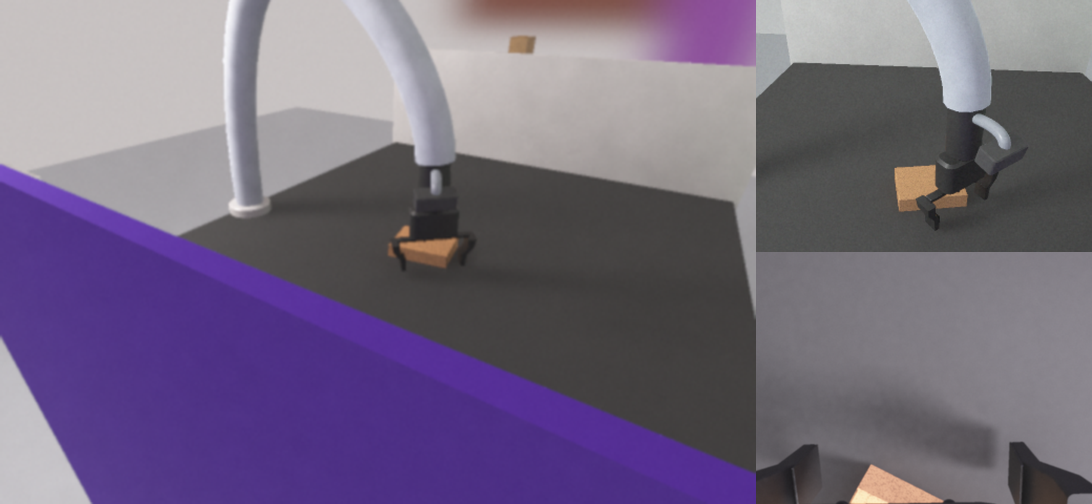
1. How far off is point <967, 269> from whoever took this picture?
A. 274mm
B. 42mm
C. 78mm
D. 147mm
D
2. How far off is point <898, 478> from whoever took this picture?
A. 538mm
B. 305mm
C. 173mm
C
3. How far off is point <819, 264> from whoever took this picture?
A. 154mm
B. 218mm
A
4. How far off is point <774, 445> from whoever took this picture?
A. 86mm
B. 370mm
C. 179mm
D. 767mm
C
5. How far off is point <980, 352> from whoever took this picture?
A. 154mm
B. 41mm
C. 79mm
A
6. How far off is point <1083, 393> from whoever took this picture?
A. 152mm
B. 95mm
A
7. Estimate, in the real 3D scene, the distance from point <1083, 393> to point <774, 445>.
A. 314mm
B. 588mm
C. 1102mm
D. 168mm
D
